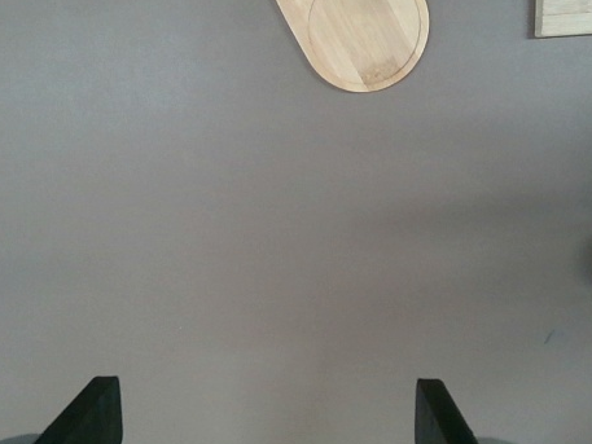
How far into the scene is the point at column 407, row 55, counting from the camera?
(A) 26.6 cm (B) 13.1 cm (C) 6.5 cm (D) 53.7 cm
D
Could you work out the distance between the point at column 48, row 27 and the point at column 29, row 51?
(A) 1.7 cm (B) 3.4 cm (C) 0.9 cm (D) 6.8 cm
B
Distance between the point at column 229, row 70 and the point at column 407, row 55 please
(A) 33.4 cm (B) 19.4 cm
B
Tell me the distance from the camera to the point at column 29, row 51.
(A) 167.5 cm (B) 96.0 cm (C) 31.6 cm (D) 55.0 cm
D
Which is farther out, the point at column 48, row 27 or the point at column 159, row 355?
(A) the point at column 48, row 27 (B) the point at column 159, row 355
B
How much distance separates the camera from the point at column 242, row 247?
(A) 38.2 cm (B) 60.2 cm
B
